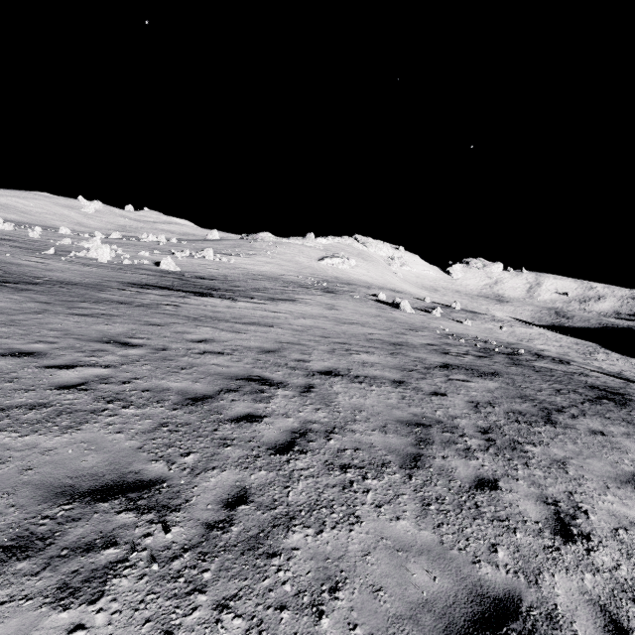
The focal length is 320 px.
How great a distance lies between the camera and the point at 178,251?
46.5 meters

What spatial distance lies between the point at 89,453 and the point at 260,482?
7.43ft

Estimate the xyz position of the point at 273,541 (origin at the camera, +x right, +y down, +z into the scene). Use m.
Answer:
(-0.47, 2.39, 3.39)

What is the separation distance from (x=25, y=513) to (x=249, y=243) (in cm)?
7011

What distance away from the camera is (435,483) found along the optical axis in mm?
4898

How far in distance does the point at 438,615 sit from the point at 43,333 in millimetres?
9919

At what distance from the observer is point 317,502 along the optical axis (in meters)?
4.05

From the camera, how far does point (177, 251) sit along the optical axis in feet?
152

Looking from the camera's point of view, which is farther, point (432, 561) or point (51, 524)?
point (432, 561)

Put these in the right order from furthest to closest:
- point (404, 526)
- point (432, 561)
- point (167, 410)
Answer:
point (167, 410) → point (404, 526) → point (432, 561)

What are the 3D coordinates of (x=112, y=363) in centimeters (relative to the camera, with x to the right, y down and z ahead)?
(-457, 103, 709)

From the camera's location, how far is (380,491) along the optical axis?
4.48 meters

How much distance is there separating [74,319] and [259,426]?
25.7 feet

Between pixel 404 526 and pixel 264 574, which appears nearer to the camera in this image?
pixel 264 574

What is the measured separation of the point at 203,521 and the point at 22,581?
1.46 meters

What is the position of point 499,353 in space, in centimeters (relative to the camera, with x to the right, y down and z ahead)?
(1066, 212, 1859)

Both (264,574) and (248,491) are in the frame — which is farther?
(248,491)

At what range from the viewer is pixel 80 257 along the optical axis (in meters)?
26.9

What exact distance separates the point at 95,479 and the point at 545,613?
5.03 m

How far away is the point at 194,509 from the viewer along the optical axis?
3605 mm

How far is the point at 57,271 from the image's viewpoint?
58.8 feet

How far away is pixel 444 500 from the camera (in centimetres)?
454

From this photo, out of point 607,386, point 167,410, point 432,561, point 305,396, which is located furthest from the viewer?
point 607,386
